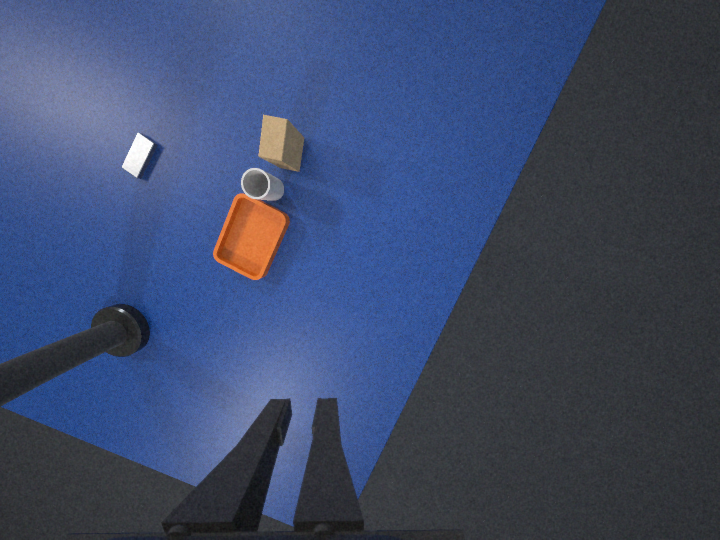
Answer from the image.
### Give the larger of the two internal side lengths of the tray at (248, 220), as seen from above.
4.0 in

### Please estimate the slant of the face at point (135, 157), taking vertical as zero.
90 deg

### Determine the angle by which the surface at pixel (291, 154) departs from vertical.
0 deg

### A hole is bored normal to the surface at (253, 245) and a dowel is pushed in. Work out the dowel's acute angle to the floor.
90 deg

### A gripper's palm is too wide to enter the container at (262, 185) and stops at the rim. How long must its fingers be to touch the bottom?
2.0 in

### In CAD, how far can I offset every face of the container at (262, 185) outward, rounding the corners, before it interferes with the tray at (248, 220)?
0.2 in

